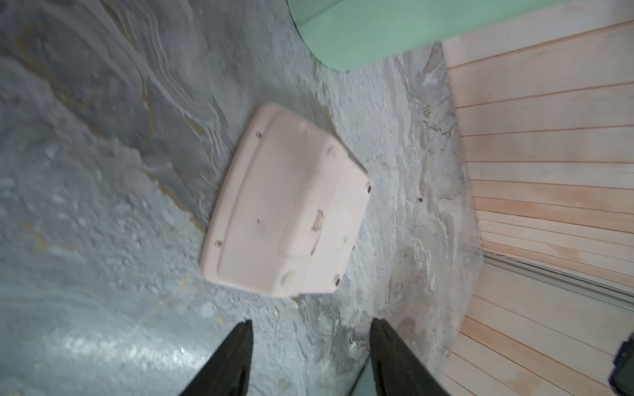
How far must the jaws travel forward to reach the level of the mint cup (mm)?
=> ~101 millimeters
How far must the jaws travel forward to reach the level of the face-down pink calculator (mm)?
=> ~68 millimeters
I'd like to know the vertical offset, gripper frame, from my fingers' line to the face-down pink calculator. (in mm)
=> 19 millimeters up
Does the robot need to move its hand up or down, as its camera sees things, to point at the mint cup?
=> up
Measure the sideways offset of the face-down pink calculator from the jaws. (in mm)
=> 15 millimeters to the left
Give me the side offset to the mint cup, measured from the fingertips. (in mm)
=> 30 millimeters to the right
